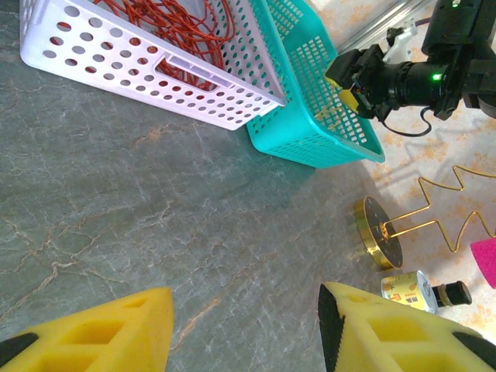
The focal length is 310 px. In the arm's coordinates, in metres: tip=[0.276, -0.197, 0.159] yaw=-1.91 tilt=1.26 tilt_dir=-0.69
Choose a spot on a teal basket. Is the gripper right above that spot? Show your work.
Teal basket: at (314, 132)
Where the gripper would land: (64, 355)
Error right in the image ≈ 0.160 m
Error up in the image ≈ 0.236 m
Image right, in the arm's axes = (cos(yaw), sin(yaw)) = (cos(-1.91), sin(-1.91)) = (-0.333, -0.943)
Image up, in the arm's axes = (-sin(yaw), cos(yaw)) = (0.943, -0.333)
Move = error right × image right + error up × image up = 0.160 × (-0.333, -0.943) + 0.236 × (0.943, -0.333) = (0.169, -0.229) m
New position = tip + move = (0.276, -0.197) + (0.169, -0.229) = (0.445, -0.426) m
Distance to move = √(0.169² + (-0.229)²) = 0.285 m
Lined up (within 0.02 m)? 0.285 ≥ 0.02, so no
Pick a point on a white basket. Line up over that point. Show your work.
White basket: at (121, 69)
Where the gripper would land: (64, 355)
Error right in the image ≈ -0.041 m, after correcting for the viewing angle (in raw pixels, the point is right of the landing spot)
Error up in the image ≈ 0.201 m
Image right, in the arm's axes = (cos(yaw), sin(yaw)) = (cos(-1.91), sin(-1.91)) = (-0.333, -0.943)
Image up, in the arm's axes = (-sin(yaw), cos(yaw)) = (0.943, -0.333)
Move = error right × image right + error up × image up = -0.041 × (-0.333, -0.943) + 0.201 × (0.943, -0.333) = (0.203, -0.028) m
New position = tip + move = (0.276, -0.197) + (0.203, -0.028) = (0.479, -0.225) m
Distance to move = √(0.203² + (-0.028)²) = 0.205 m
Already lined up (within 0.02 m)? 0.205 ≥ 0.02, so no
